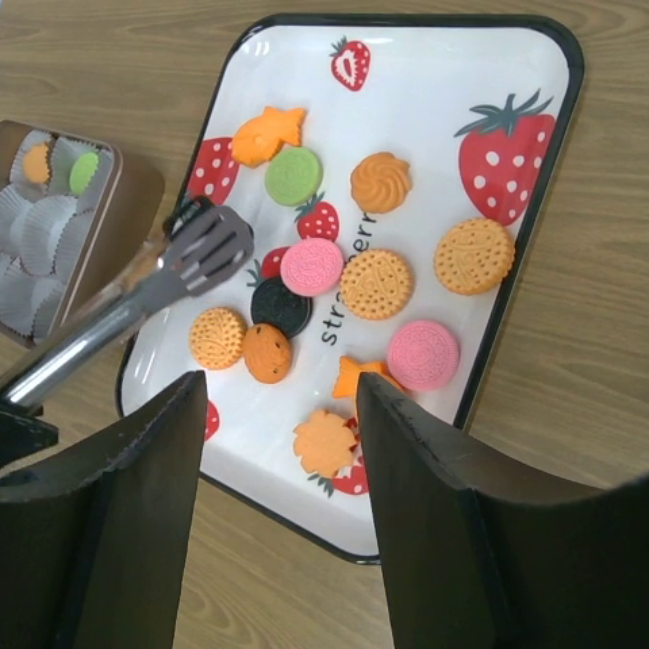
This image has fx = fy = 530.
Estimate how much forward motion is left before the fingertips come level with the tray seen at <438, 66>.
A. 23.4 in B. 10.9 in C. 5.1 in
B
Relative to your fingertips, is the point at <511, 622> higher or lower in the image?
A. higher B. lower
B
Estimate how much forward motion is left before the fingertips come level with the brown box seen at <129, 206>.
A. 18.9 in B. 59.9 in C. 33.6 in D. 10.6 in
D
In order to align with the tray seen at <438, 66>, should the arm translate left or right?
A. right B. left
A
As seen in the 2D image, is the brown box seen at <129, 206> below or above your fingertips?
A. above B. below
A
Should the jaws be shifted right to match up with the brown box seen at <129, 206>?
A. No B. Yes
A
